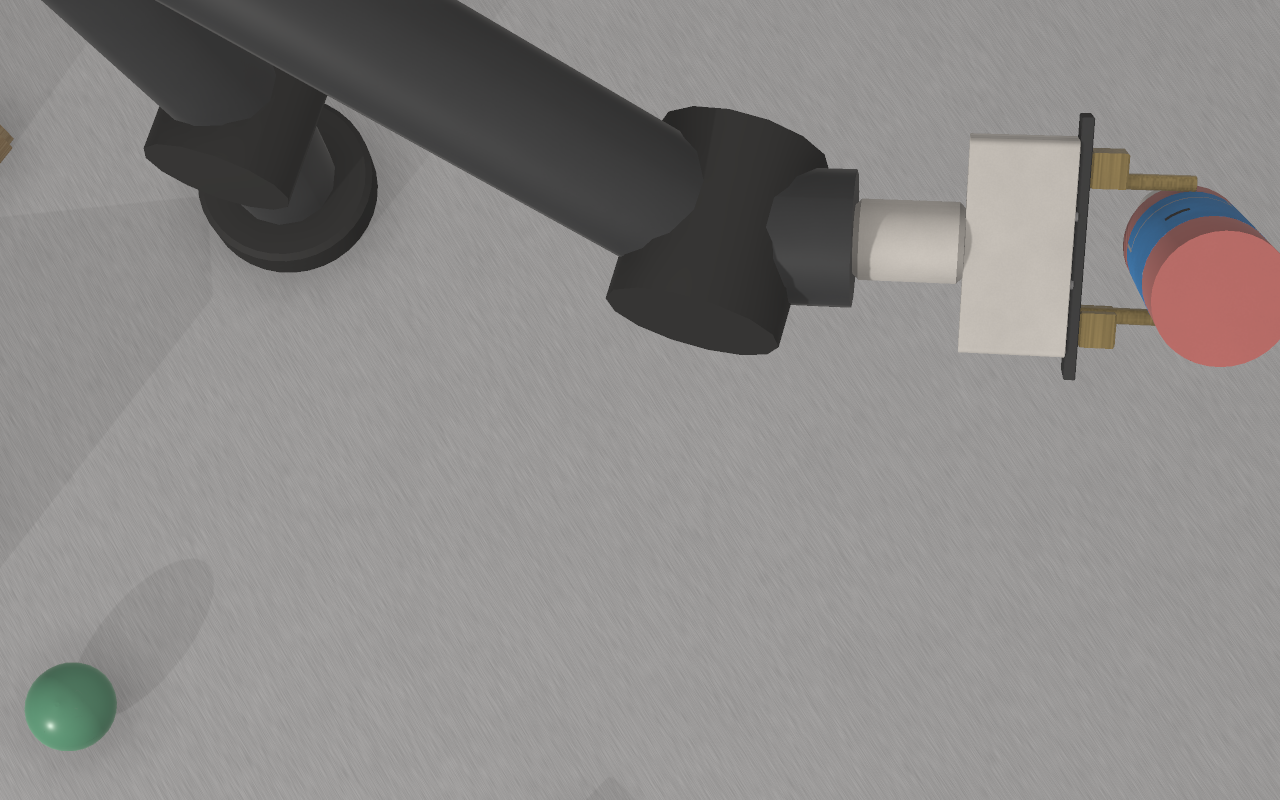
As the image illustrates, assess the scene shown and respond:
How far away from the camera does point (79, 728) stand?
1.10 metres

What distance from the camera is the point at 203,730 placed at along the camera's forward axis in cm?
114.5

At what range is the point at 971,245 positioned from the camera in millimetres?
862

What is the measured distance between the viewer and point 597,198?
0.84 metres

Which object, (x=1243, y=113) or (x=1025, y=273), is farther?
(x=1243, y=113)

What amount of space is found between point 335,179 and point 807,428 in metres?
0.37

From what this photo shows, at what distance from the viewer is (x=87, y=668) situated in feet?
3.66

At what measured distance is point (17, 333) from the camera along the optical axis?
1.20 metres

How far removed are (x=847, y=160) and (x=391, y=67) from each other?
0.51 meters

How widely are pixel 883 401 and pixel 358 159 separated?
1.307 feet

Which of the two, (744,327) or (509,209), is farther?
(509,209)

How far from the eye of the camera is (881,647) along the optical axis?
3.804 feet

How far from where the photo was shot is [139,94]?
4.073 ft

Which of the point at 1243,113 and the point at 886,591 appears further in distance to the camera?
the point at 1243,113

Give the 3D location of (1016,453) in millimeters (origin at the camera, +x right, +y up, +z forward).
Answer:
(258, -37, 1189)

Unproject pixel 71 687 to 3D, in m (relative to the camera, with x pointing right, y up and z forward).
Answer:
(-0.360, -0.182, 1.098)

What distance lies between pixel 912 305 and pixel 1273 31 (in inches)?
13.35
